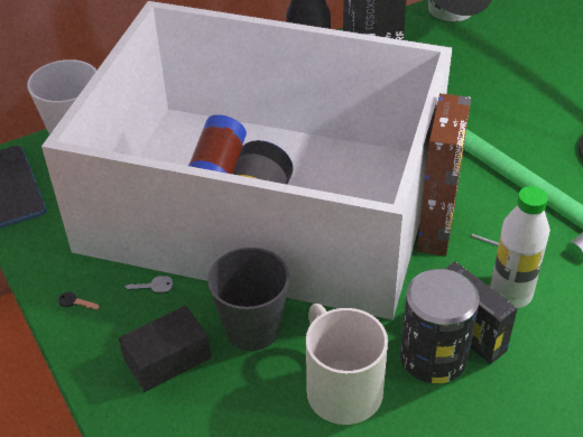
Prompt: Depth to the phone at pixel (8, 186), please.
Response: About 121.2cm

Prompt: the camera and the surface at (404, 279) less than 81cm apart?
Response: No

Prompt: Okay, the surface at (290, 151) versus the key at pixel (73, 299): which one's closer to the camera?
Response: The key at pixel (73, 299)

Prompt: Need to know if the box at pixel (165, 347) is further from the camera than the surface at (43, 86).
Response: No

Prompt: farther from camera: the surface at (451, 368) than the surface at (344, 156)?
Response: No

